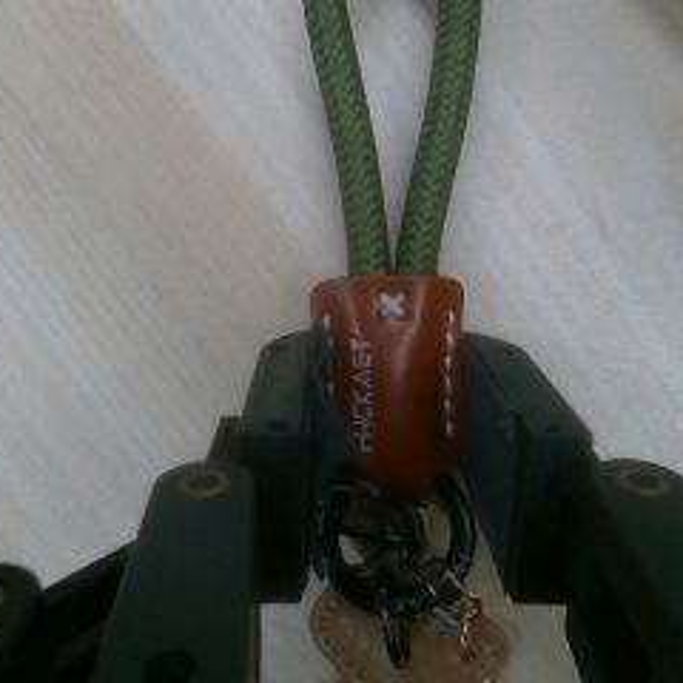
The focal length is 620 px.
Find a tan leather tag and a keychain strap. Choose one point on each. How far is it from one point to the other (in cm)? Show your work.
Tan leather tag: pixel (419, 644), depth ≈ 9.3 cm
Keychain strap: pixel (388, 385), depth ≈ 8.8 cm
Gap in the image plane ≈ 4.0 cm
Depth gap = 9.3 − 8.8 = 0.5 cm
Distance = √(gap in the image plane² + depth gap²) = √(4.0² + 0.5²) = 4.0 cm
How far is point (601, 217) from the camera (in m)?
0.117
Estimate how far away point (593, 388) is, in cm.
11.7
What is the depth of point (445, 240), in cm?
11.9
